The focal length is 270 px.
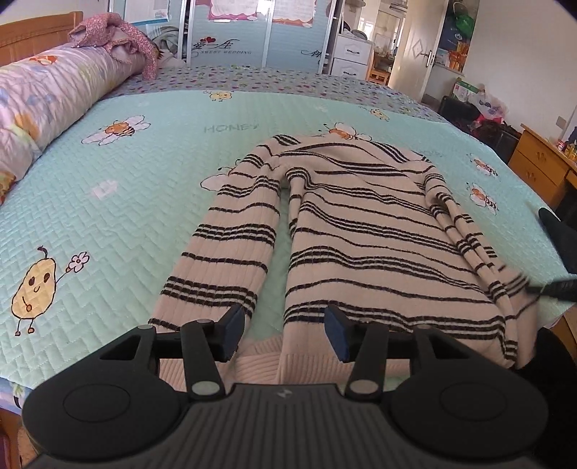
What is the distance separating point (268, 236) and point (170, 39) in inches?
96.14

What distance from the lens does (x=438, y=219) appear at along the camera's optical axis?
39.9cm

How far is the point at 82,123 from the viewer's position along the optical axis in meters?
0.56

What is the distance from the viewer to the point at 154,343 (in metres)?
0.08

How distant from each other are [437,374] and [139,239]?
1.097 ft

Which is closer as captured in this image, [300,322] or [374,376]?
[374,376]

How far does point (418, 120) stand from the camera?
986 mm

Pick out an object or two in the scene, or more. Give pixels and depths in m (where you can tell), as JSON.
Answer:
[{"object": "sweater", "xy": [361, 231], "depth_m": 0.349}, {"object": "hem", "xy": [310, 364]}]

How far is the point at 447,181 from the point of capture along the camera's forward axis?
0.57 metres

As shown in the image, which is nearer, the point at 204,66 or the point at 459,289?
the point at 459,289

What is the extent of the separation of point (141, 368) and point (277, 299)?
8.37 inches

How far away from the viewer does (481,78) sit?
1685 millimetres

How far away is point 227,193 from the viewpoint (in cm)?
37.9

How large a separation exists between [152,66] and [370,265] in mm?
1370

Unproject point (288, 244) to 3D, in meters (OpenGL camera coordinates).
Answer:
(0.005, 0.002, -0.336)

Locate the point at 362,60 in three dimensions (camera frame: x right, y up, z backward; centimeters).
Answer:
(76.6, 180.8, -211.0)

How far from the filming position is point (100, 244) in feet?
0.94

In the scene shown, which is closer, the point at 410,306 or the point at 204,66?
the point at 410,306
